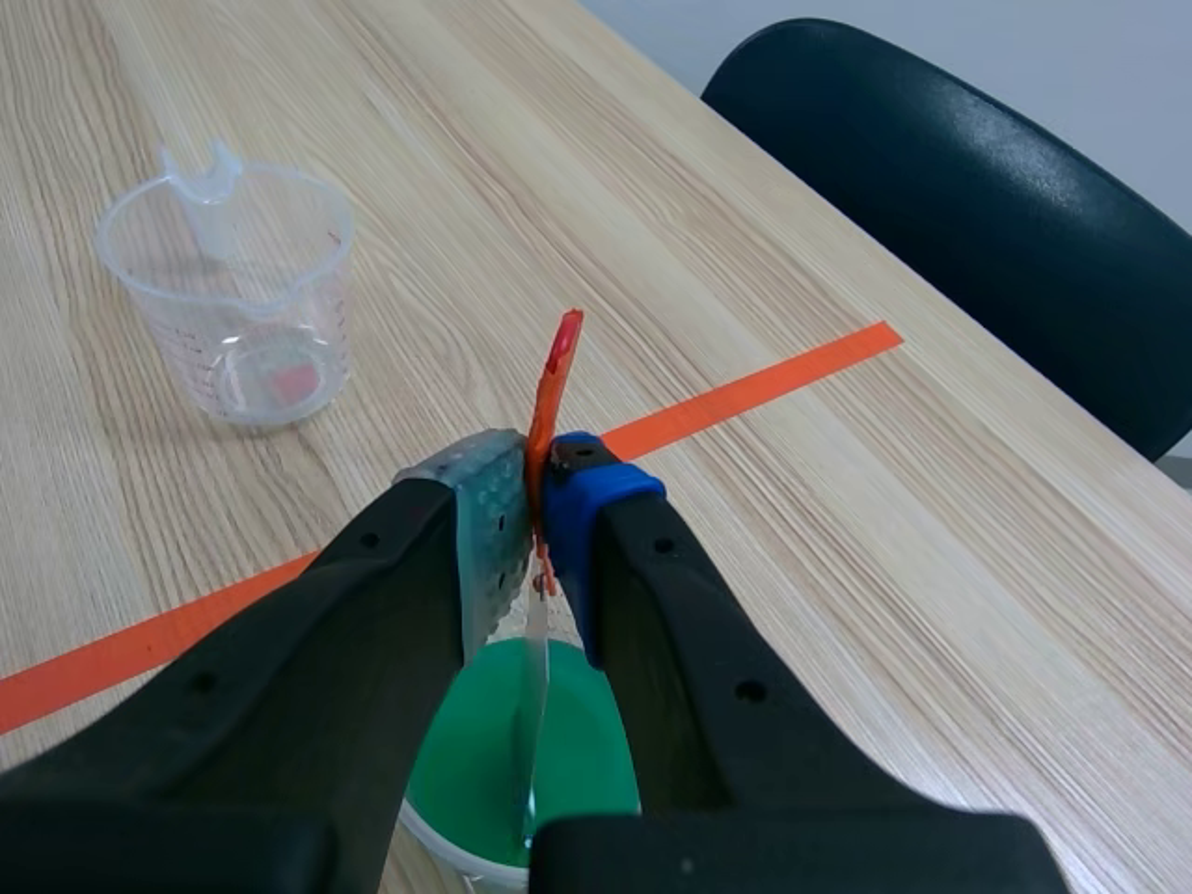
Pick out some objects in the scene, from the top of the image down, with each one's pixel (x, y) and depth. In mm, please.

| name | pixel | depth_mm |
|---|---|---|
| clear plastic measuring cup | [237, 272] | 355 |
| black chair | [1081, 276] | 454 |
| orange tape strip | [84, 671] | 254 |
| green cup | [460, 798] | 225 |

